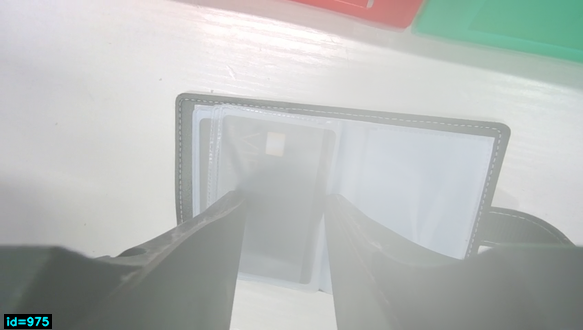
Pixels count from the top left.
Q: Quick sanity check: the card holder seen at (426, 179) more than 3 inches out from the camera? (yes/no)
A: Yes
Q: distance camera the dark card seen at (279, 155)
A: The camera sees the dark card seen at (279, 155) at a depth of 5.7 inches.
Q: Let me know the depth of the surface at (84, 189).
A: The surface at (84, 189) lies at roughly 7.0 inches from the camera.
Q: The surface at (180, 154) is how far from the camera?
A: The surface at (180, 154) has a depth from the camera of 6.4 inches.
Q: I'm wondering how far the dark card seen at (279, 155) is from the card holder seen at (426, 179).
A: Straight-line distance, the card holder seen at (426, 179) to the dark card seen at (279, 155): 2.8 inches.
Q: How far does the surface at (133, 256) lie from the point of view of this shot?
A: The z-distance from the camera to the surface at (133, 256) is 2.7 inches.
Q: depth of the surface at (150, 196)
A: The depth of the surface at (150, 196) is 6.8 inches.
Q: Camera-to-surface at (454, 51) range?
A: The image puts the surface at (454, 51) at a depth of 5.2 inches.
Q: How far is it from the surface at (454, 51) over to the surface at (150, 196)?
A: Going straight from the surface at (454, 51) to the surface at (150, 196) covers 6.9 inches.
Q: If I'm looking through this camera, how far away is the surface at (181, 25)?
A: The estimated depth of the surface at (181, 25) from the camera is 5.7 inches.
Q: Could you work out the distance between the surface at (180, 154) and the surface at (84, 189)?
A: The direct distance between the surface at (180, 154) and the surface at (84, 189) works out to 2.8 inches.
